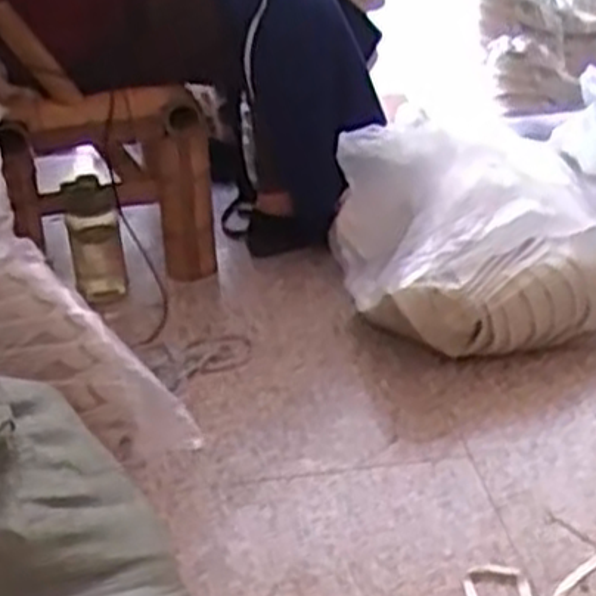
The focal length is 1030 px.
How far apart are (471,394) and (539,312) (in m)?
0.156

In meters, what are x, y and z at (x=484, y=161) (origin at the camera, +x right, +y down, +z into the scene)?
(0.283, -0.207, 1.587)

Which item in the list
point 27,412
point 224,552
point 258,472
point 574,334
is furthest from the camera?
point 574,334

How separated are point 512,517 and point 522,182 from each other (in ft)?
1.873

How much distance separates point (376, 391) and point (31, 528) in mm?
710

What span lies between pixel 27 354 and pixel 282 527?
34.7 cm

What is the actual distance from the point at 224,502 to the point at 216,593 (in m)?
0.139

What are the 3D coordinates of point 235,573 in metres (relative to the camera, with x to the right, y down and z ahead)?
(-0.067, 0.296, 1.097)

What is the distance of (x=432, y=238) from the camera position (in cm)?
147.0

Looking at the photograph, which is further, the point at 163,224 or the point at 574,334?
the point at 163,224

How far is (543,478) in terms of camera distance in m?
1.244

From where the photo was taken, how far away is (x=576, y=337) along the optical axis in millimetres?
1478

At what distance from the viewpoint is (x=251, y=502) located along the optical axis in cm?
120.8

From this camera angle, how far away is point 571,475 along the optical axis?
1.246 metres

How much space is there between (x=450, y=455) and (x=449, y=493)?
80 mm

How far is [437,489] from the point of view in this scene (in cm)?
122.8

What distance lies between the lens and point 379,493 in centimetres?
122.3

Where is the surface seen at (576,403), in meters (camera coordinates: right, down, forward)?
(0.371, 0.141, 1.386)

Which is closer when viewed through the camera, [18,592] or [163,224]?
[18,592]

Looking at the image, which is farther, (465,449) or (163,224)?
(163,224)

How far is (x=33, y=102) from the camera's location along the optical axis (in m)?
1.344

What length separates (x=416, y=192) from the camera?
1.548 meters

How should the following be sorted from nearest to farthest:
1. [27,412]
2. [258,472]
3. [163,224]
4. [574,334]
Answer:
[27,412]
[258,472]
[574,334]
[163,224]
